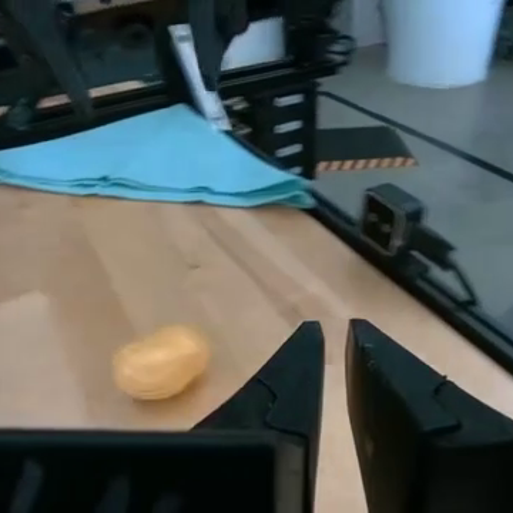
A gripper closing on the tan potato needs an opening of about 3.8 cm.
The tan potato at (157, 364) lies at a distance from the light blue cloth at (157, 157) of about 32.5 cm.
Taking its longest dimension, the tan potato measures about 5.6 cm.
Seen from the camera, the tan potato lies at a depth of 26.0 cm.
